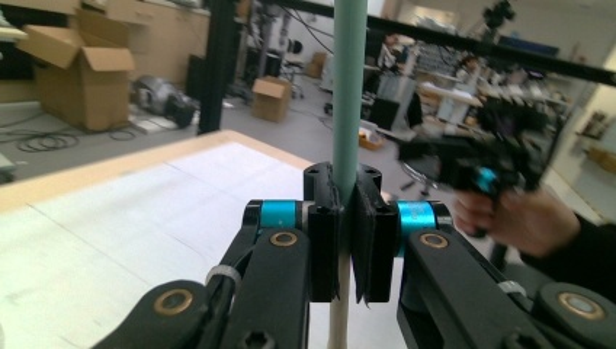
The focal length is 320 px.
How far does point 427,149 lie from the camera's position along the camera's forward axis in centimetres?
32.8

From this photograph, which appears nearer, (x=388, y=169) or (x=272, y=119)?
(x=388, y=169)

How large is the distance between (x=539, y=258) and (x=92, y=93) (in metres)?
2.267

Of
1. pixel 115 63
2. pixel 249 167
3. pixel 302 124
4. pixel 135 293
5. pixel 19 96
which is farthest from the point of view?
pixel 302 124

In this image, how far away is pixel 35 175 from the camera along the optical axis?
1464 millimetres

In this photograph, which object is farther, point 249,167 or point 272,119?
point 272,119

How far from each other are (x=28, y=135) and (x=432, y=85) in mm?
3594

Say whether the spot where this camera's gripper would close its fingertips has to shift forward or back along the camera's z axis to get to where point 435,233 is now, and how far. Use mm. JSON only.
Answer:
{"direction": "back", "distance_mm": 41}

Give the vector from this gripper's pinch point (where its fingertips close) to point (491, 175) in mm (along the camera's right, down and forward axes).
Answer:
(155, -7, 168)

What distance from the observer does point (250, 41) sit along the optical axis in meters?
3.528

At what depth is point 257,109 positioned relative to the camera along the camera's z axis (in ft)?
10.106

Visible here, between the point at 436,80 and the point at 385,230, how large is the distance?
13.120 feet

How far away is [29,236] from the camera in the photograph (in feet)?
1.105

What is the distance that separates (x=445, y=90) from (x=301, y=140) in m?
1.762

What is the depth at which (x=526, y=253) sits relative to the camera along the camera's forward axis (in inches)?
13.89

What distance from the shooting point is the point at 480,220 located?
331 millimetres

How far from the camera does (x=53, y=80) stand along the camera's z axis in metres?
1.947

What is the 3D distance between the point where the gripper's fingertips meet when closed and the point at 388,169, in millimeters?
2604

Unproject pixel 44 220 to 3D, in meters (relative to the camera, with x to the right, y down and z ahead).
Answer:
(-0.306, 0.053, 0.363)

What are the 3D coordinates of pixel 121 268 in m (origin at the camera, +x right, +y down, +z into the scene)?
(-0.196, 0.098, 0.328)

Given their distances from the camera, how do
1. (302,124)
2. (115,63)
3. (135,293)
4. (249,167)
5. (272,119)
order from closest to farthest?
(135,293) → (249,167) → (115,63) → (272,119) → (302,124)

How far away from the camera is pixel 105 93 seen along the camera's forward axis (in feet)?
6.435

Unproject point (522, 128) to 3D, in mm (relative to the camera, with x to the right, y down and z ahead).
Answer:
(206, -44, 301)

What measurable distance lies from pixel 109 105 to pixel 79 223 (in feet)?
6.543

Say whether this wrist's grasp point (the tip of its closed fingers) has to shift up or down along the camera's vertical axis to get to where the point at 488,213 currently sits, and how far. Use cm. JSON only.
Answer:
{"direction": "down", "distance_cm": 3.3}

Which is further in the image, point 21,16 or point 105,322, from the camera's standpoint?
point 21,16

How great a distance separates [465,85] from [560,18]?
1.482 m
